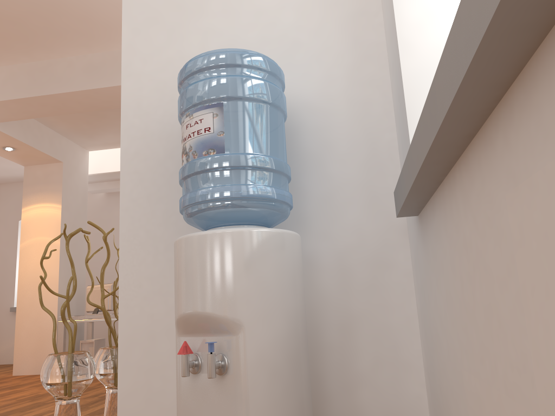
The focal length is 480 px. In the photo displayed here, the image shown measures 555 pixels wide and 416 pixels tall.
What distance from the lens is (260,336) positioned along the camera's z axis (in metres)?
1.33

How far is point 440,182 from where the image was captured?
108 centimetres

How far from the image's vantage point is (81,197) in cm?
751

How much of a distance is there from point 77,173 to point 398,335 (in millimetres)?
6849

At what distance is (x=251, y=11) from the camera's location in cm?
204

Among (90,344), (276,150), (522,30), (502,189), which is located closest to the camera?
(522,30)

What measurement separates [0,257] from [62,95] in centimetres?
548

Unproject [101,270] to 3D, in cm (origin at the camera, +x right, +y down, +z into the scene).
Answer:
(-79, 28, 215)

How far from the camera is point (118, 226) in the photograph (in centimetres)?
885

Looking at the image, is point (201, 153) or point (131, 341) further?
point (131, 341)

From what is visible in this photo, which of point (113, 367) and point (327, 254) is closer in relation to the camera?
point (327, 254)

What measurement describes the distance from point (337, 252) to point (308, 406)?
0.57 meters

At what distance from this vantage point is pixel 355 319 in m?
1.72

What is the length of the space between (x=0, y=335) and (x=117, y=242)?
273 cm

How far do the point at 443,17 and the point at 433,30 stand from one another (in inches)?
2.2

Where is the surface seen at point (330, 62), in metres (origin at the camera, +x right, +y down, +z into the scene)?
(0.21, -0.59, 1.93)

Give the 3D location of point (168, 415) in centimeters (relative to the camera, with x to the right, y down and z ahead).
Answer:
(-40, 76, 175)

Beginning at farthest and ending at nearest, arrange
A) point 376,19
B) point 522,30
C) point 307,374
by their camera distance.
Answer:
point 376,19
point 307,374
point 522,30

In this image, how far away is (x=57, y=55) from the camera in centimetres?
501

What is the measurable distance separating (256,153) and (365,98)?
0.63 meters

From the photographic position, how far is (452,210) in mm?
997

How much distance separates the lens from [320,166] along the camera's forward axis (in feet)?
6.08
